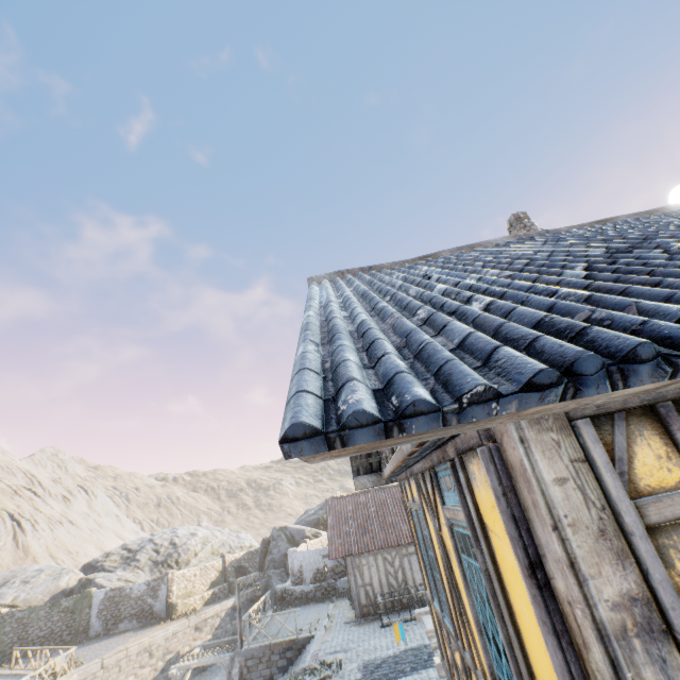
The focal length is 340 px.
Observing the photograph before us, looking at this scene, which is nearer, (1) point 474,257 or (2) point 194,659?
(1) point 474,257

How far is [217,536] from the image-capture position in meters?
42.1

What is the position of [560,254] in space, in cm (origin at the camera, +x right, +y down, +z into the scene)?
(209, -81, 322)

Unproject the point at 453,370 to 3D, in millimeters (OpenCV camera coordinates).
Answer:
(392, 105, 1177)

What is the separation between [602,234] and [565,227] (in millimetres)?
1679

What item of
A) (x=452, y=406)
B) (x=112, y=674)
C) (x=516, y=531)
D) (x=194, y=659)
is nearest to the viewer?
(x=452, y=406)

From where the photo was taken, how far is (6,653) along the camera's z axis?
82.2 ft

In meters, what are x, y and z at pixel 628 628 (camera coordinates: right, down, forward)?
(1.08, 1.08, 1.27)

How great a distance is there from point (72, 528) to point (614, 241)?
3330 inches

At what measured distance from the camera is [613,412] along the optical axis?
5.15 feet

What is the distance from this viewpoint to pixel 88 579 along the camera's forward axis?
30.2m

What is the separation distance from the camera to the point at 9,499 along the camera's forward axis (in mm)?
57000

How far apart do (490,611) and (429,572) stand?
315 cm

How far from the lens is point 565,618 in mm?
1455

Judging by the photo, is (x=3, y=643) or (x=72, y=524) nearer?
(x=3, y=643)

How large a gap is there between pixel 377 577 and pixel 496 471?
20.7m

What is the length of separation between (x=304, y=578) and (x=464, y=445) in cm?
2786

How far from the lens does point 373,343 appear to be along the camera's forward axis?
170 centimetres

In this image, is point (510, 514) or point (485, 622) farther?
point (485, 622)

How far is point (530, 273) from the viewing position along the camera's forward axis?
2750 mm

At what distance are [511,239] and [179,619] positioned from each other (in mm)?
34140

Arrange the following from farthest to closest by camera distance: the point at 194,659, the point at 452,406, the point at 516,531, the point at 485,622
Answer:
the point at 194,659 → the point at 485,622 → the point at 516,531 → the point at 452,406

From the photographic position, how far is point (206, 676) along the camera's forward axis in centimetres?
2352
